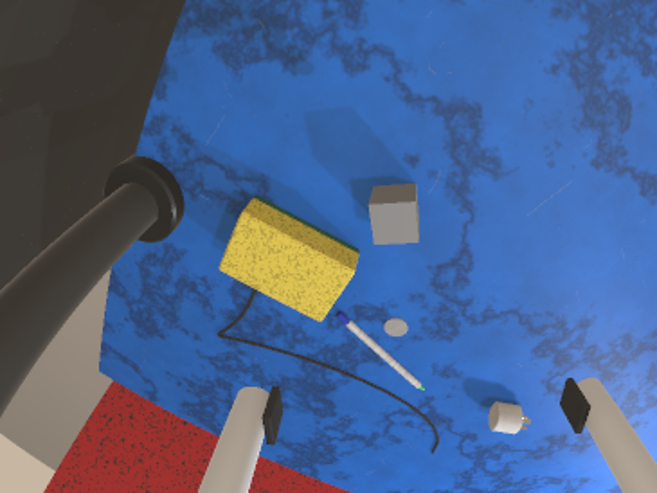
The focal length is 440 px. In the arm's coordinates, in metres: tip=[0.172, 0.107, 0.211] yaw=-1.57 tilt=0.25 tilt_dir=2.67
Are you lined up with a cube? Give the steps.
Cube: at (395, 215)
Spot straight below the gripper: (427, 134)
Offset right in the image ≈ -0.023 m
Offset up in the image ≈ -0.056 m
Image right, in the arm's axes = (cos(yaw), sin(yaw)) = (cos(-1.57), sin(-1.57)) = (0.001, -1.000)
Image up, in the arm's axes = (-sin(yaw), cos(yaw)) = (1.000, 0.001)
Move = offset right * image right + offset up * image up = -0.023 * (0.001, -1.000) + (-0.056) * (1.000, 0.001) = (-0.056, 0.023) m
New position = tip + move = (0.172, 0.107) + (-0.056, 0.023) = (0.116, 0.130) m
Distance to move = sqrt((-0.056)^2 + 0.023^2) = 0.061 m
Lined up (within 0.02 m)? 0.061 >= 0.02, so no
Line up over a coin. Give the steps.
Coin: at (395, 326)
Spot straight below the gripper: (427, 134)
Offset right in the image ≈ -0.022 m
Offset up in the image ≈ -0.204 m
Image right, in the arm's axes = (cos(yaw), sin(yaw)) = (cos(-1.57), sin(-1.57)) = (0.001, -1.000)
Image up, in the arm's axes = (-sin(yaw), cos(yaw)) = (1.000, 0.001)
Move = offset right * image right + offset up * image up = -0.022 * (0.001, -1.000) + (-0.204) * (1.000, 0.001) = (-0.204, 0.022) m
New position = tip + move = (0.172, 0.107) + (-0.204, 0.022) = (-0.032, 0.129) m
Distance to move = sqrt((-0.204)^2 + 0.022^2) = 0.205 m
Lined up to begin with (within 0.02 m)? 0.205 >= 0.02, so no
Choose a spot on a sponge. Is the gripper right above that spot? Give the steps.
Sponge: at (288, 258)
Spot straight below the gripper: (427, 134)
Offset right in the image ≈ -0.115 m
Offset up in the image ≈ -0.102 m
Image right, in the arm's axes = (cos(yaw), sin(yaw)) = (cos(-1.57), sin(-1.57)) = (0.001, -1.000)
Image up, in the arm's axes = (-sin(yaw), cos(yaw)) = (1.000, 0.001)
Move = offset right * image right + offset up * image up = -0.115 * (0.001, -1.000) + (-0.102) * (1.000, 0.001) = (-0.102, 0.115) m
New position = tip + move = (0.172, 0.107) + (-0.102, 0.115) = (0.070, 0.222) m
Distance to move = sqrt((-0.102)^2 + 0.115^2) = 0.154 m
Lined up (within 0.02 m)? 0.154 >= 0.02, so no
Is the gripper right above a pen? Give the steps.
Pen: at (378, 349)
Spot straight below the gripper: (427, 134)
Offset right in the image ≈ -0.038 m
Offset up in the image ≈ -0.236 m
Image right, in the arm's axes = (cos(yaw), sin(yaw)) = (cos(-1.57), sin(-1.57)) = (0.001, -1.000)
Image up, in the arm's axes = (-sin(yaw), cos(yaw)) = (1.000, 0.001)
Move = offset right * image right + offset up * image up = -0.038 * (0.001, -1.000) + (-0.236) * (1.000, 0.001) = (-0.236, 0.038) m
New position = tip + move = (0.172, 0.107) + (-0.236, 0.038) = (-0.064, 0.145) m
Distance to move = sqrt((-0.236)^2 + 0.038^2) = 0.239 m
Lined up (within 0.02 m)? 0.239 >= 0.02, so no
